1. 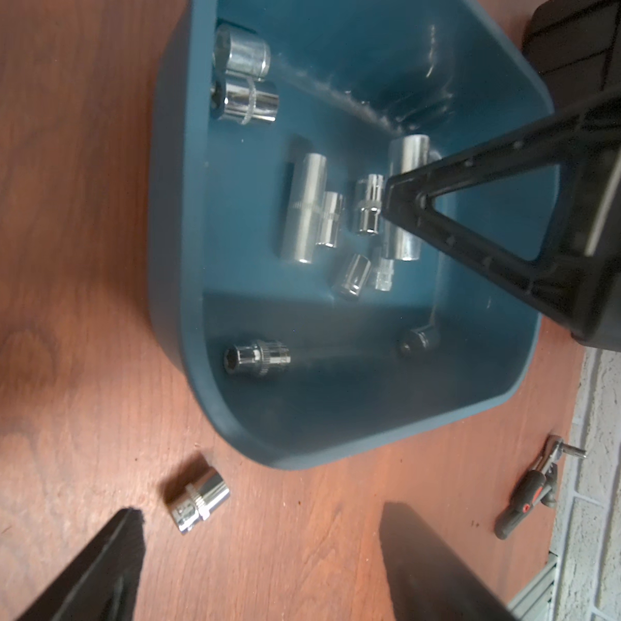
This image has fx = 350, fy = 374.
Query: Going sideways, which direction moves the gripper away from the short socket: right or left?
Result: Right.
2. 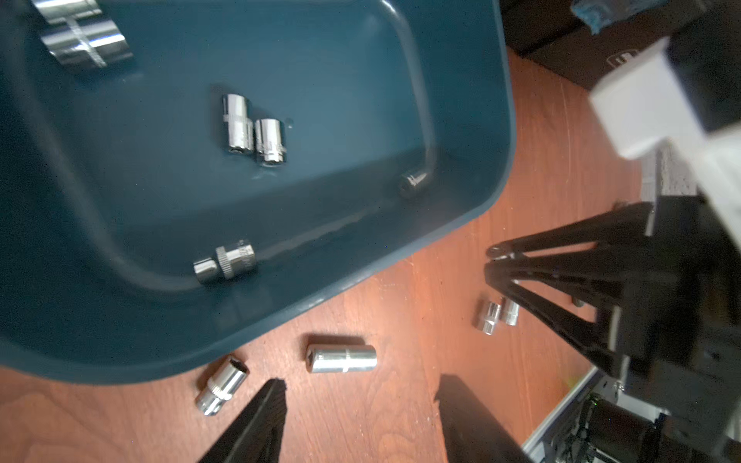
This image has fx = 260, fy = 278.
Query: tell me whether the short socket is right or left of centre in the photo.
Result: Left.
